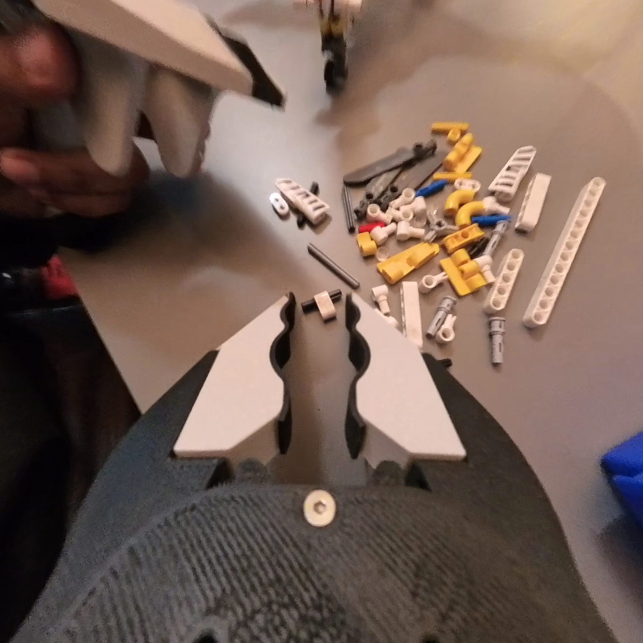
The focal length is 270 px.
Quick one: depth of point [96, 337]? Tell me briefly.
The range from the camera to point [96, 337] is 23 centimeters.
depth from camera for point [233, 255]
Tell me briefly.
Seen from the camera, point [233, 255] lies at a depth of 17 centimeters.
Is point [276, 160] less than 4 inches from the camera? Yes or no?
No.
